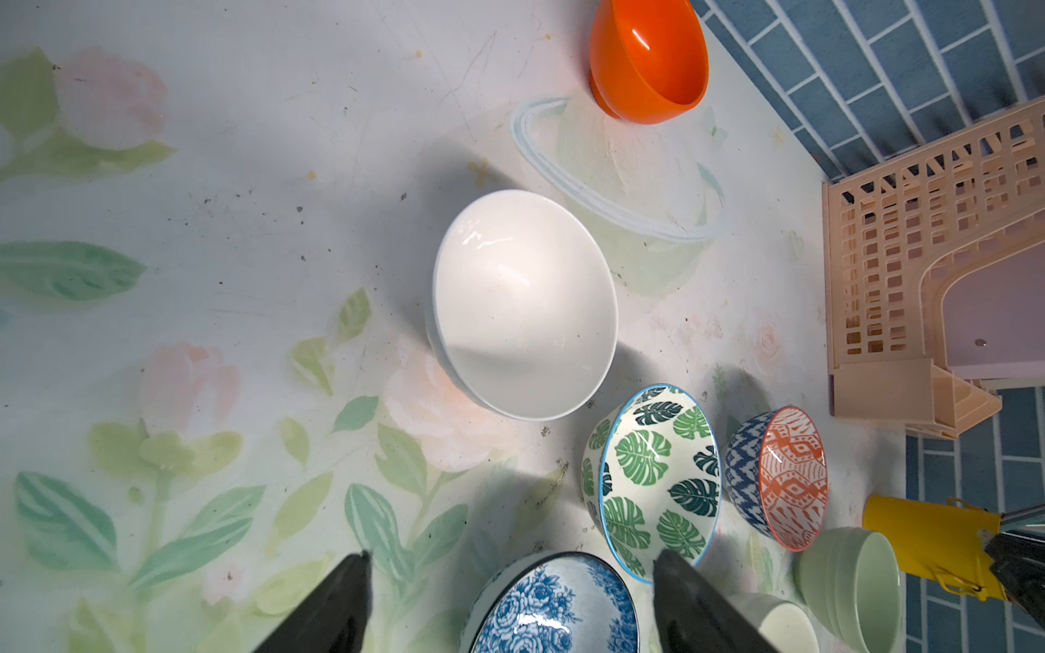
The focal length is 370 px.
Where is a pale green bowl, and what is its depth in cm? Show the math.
Pixel: (847, 574)
Edge pixels: (800, 590), (901, 590)
Size in the image = 901 - 800 = 101 px
Actual size ~ 10.5 cm
Distance = focal length * actual size / size in the image = 370 * 10.5 / 101 = 38.5 cm
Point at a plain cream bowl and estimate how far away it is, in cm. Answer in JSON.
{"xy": [520, 316], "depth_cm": 25.4}
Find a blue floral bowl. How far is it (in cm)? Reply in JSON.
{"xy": [557, 604], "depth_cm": 24.4}
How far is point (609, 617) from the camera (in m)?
0.230
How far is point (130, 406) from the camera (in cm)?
16.5
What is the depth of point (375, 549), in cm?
20.7
